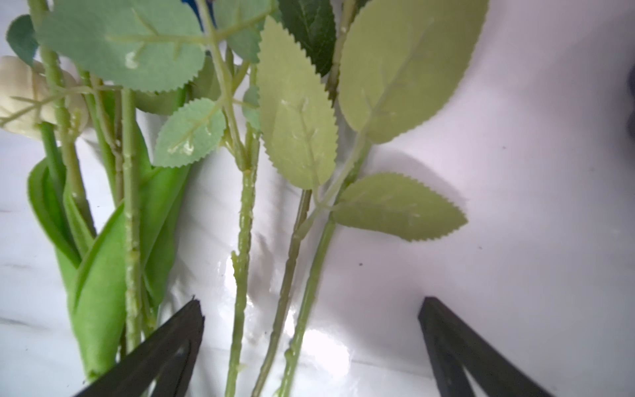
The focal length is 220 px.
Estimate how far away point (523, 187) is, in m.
0.088
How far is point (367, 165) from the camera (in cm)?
10.0
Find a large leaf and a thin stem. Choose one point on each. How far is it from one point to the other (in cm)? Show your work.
Large leaf: at (411, 40), depth ≈ 6.7 cm
Thin stem: at (305, 199), depth ≈ 10.3 cm
Offset in the image plane ≈ 5.7 cm
Depth offset = 10.3 − 6.7 = 3.6 cm
Total distance = √(offset in the image plane² + depth offset²) = √(5.7² + 3.6²) = 6.7 cm
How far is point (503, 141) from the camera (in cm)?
8.9
